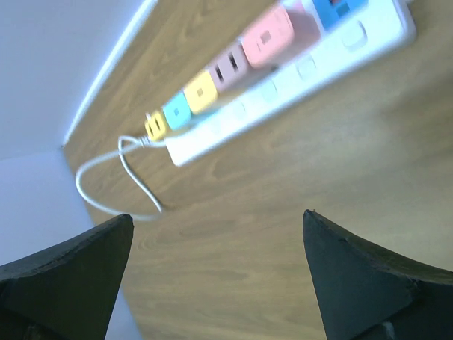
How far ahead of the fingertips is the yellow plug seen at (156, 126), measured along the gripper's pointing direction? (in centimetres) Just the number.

18.1

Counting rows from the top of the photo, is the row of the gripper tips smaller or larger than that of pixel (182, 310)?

smaller

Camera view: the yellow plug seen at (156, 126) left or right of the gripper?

left

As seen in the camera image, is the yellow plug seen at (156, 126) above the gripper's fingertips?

yes

